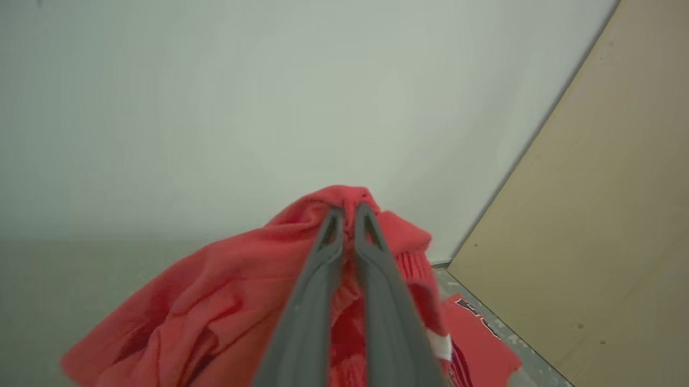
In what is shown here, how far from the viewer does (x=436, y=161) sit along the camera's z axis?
867mm

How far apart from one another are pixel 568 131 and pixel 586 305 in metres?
0.599

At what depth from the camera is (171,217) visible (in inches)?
20.25

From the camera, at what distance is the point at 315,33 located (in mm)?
482

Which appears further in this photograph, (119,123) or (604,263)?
(604,263)

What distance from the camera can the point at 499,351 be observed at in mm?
404

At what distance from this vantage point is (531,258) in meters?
1.037

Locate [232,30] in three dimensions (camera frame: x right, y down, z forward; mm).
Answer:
(-183, -285, 414)

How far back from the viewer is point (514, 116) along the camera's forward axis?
91.9 cm

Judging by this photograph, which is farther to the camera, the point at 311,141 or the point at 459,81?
the point at 459,81

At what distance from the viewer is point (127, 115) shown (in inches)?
15.60

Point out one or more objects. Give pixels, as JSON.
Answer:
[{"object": "red garment", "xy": [215, 312]}]

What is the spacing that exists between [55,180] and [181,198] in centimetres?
18.3

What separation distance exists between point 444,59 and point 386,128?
0.230 metres

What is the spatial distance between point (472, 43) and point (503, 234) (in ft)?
2.622

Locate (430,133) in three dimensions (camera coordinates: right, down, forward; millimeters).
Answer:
(259, -218, 782)

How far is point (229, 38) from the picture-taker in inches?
16.42

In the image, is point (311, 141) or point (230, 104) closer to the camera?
point (230, 104)
